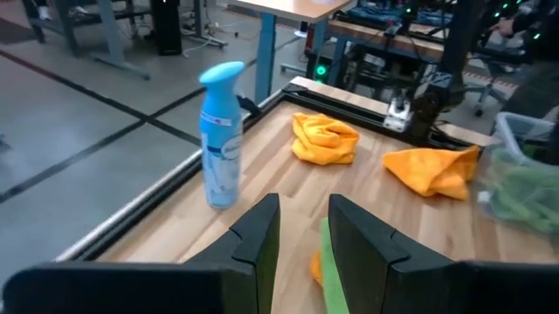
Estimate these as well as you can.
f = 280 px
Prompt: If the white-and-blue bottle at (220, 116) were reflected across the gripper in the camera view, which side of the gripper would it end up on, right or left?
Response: right

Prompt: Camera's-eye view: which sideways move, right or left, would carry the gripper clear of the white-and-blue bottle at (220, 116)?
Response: right

